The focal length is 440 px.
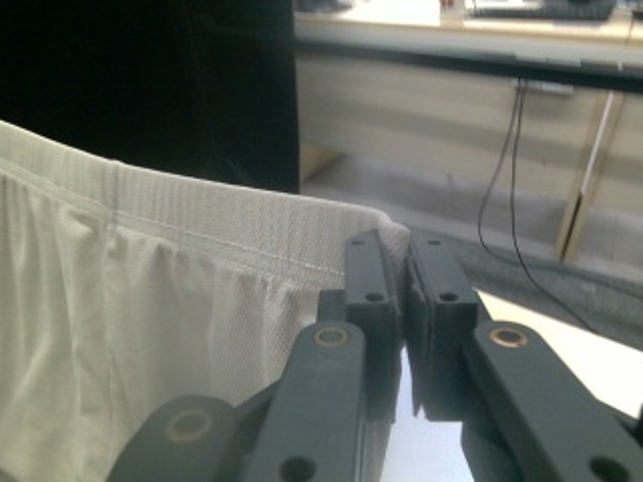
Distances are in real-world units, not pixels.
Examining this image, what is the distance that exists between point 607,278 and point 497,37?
35.85 inches

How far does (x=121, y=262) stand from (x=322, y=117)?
1.59 m

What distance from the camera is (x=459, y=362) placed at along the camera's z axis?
0.08m

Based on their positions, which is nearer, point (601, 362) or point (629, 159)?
point (601, 362)

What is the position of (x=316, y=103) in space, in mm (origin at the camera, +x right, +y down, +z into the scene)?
(-16, -525, 1671)

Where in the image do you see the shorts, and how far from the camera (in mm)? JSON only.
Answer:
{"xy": [127, 310], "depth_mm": 178}

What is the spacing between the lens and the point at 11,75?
3.171 ft

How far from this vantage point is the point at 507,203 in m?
1.63

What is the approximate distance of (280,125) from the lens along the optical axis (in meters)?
1.42

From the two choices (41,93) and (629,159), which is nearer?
(41,93)

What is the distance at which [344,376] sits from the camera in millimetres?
61

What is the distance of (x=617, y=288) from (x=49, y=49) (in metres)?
1.69

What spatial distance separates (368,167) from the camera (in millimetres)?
2122

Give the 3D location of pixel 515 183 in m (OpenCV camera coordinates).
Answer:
(0.637, -0.188, 1.390)

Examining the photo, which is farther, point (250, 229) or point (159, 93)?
point (159, 93)

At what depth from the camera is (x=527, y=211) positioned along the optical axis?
1606 millimetres

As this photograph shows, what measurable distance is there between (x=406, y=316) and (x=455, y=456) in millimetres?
258

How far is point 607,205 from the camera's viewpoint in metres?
1.29
